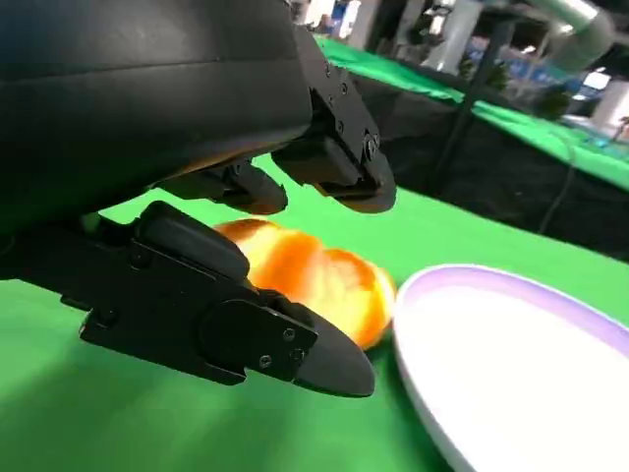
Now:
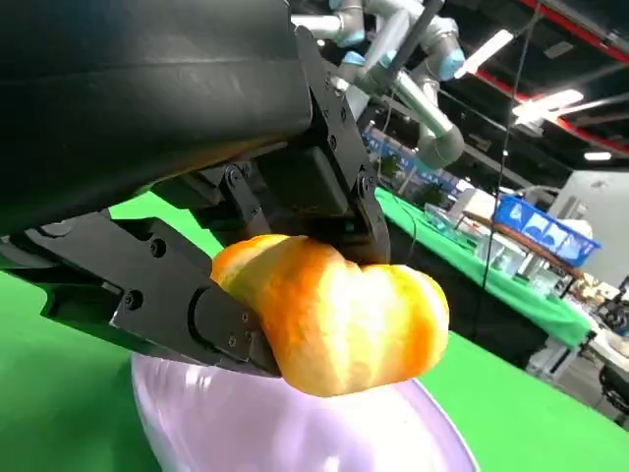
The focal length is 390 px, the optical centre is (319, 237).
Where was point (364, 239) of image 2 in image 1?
moved
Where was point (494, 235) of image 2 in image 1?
out of view
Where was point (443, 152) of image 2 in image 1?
[585, 49]
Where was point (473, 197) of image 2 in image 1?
[625, 94]
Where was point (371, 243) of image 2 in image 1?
moved
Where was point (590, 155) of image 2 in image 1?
out of view
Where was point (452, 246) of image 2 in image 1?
[623, 166]
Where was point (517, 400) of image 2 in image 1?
out of view
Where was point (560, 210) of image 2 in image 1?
out of view
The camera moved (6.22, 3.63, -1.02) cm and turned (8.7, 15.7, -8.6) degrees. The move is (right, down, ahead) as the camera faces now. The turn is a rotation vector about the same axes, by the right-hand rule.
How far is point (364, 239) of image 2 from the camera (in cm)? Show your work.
Same point in image 1: it moved, so can't triangulate
Depth ≈ 13.7 cm
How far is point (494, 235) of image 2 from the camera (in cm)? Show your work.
Same point in image 1: out of view, so can't triangulate
Depth ≈ 89.2 cm
